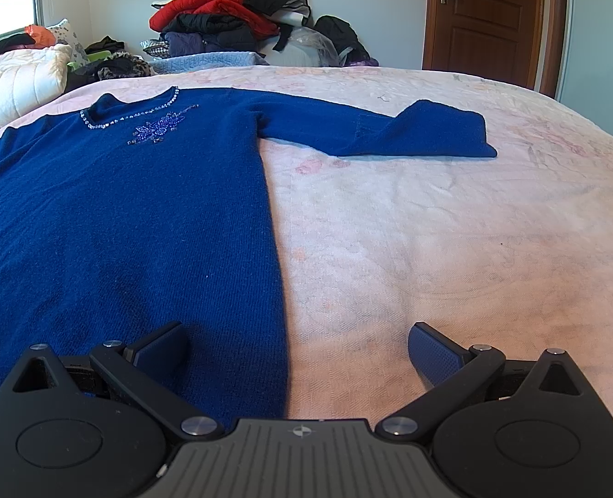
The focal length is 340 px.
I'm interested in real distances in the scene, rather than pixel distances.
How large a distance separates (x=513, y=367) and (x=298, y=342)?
0.086 meters

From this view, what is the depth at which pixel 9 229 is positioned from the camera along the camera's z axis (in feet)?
0.641

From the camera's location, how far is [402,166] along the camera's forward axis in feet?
0.872

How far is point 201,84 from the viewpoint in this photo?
0.527 metres

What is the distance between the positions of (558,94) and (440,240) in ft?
4.656

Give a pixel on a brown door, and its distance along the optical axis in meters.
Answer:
(486, 8), 1.661 meters

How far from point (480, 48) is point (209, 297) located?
2.539 m

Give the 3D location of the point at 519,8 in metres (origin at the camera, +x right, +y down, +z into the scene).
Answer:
(1.495, -1.672, 1.598)

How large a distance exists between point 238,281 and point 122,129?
0.309 meters

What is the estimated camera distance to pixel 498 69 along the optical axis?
75.50 inches

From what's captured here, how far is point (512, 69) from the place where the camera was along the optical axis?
1891 mm

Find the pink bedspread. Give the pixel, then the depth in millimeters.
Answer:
(466, 237), 193 millimeters

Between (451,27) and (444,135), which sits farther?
(451,27)

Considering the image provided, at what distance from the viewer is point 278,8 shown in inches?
59.19

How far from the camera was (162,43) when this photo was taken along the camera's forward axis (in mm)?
1440

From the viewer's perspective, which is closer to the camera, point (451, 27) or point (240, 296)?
point (240, 296)

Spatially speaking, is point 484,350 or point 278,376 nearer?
point 484,350

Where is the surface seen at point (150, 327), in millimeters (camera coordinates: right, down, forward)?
(-68, 34, 137)

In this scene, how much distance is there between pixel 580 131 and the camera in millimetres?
424
